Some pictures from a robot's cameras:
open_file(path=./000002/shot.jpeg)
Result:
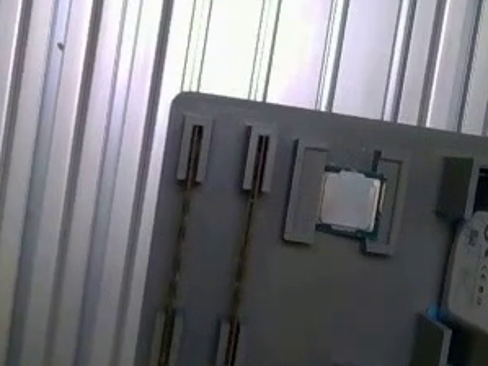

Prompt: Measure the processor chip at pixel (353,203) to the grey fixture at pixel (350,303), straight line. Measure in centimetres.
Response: 5.9 cm.

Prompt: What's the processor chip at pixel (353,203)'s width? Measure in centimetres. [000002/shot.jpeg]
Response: 3.2 cm.

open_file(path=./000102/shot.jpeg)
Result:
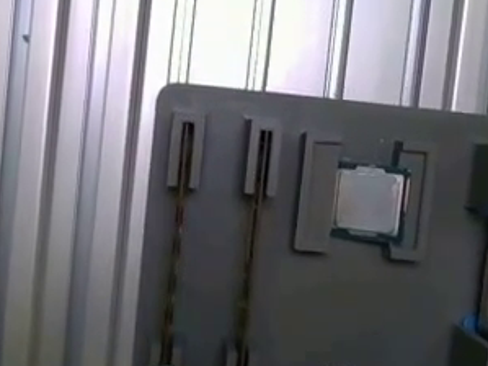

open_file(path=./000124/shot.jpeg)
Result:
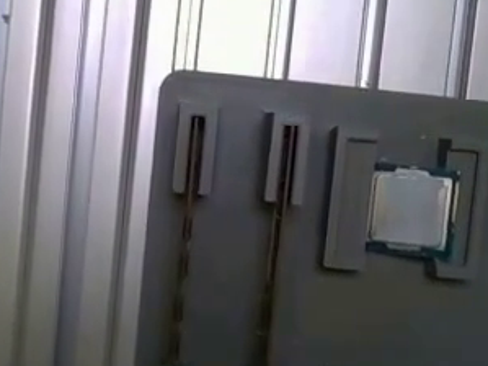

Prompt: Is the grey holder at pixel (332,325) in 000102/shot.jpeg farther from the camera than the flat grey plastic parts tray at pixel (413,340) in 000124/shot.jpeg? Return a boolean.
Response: True

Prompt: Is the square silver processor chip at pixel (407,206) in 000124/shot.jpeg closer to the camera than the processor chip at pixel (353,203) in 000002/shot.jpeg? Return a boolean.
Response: True

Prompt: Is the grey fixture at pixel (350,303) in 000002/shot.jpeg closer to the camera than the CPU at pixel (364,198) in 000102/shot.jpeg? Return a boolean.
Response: False

